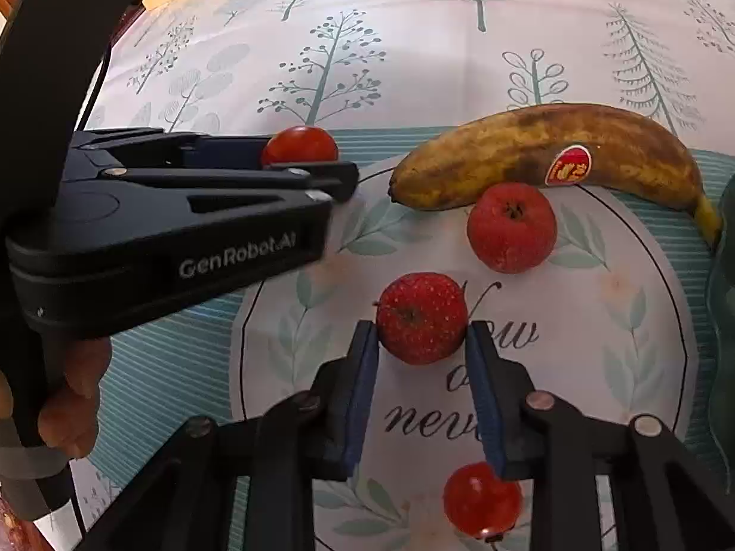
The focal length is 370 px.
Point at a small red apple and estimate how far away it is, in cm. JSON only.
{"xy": [421, 325], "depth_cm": 11.6}
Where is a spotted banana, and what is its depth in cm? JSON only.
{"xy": [546, 157], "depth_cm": 13.6}
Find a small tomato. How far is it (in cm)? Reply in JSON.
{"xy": [480, 499], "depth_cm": 9.5}
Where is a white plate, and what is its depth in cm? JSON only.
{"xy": [628, 302], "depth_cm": 13.4}
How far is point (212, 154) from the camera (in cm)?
14.4
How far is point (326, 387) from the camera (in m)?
0.084
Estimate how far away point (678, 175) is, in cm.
12.8
